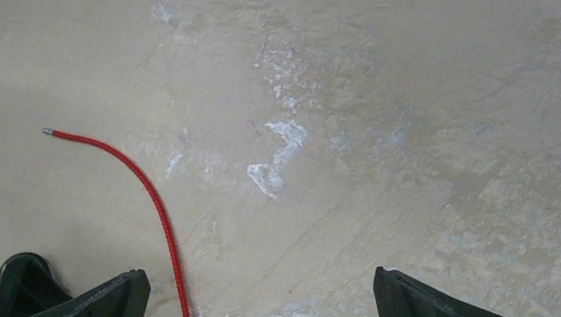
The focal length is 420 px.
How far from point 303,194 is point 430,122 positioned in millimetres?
103

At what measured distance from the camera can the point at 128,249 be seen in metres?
0.343

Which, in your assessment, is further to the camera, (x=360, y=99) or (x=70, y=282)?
(x=70, y=282)

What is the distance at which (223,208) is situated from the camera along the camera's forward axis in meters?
0.326

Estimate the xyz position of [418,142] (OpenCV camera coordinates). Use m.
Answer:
(0.097, -0.011, 0.296)

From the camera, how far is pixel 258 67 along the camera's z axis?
0.335 m

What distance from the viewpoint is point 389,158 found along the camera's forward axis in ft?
0.982

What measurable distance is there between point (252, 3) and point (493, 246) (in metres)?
0.256

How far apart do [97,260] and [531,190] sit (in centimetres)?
33.8

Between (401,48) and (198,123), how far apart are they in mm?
167

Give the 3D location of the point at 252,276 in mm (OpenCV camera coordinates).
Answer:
(-22, 90, 313)

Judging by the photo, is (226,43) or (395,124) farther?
(226,43)

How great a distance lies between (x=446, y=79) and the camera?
29.7 centimetres

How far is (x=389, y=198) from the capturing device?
0.296m

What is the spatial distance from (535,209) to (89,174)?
348 millimetres

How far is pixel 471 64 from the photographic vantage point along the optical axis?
0.294 meters

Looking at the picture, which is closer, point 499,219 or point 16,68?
point 499,219

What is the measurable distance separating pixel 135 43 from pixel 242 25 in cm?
10.1

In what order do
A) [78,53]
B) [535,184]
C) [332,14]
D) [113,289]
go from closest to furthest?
[113,289] → [535,184] → [332,14] → [78,53]

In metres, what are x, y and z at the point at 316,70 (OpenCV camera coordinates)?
(0.027, -0.067, 0.322)

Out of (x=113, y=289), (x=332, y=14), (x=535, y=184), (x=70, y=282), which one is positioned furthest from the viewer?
(x=70, y=282)

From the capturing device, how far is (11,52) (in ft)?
1.329

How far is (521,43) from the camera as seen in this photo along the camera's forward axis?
288mm
